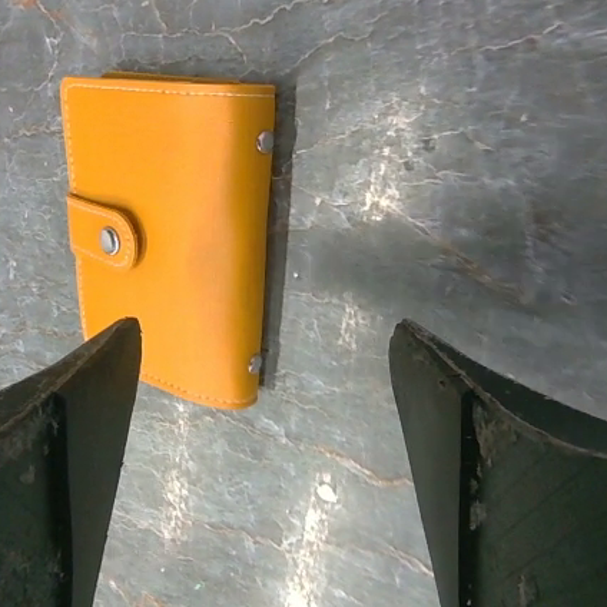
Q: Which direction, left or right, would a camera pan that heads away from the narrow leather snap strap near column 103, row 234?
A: Right
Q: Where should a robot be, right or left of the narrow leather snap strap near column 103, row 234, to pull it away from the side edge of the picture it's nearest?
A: Right
